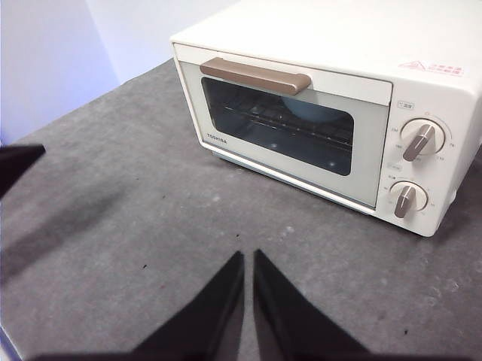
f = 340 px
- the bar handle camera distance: 13.2 inches
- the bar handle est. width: 0.9 inches
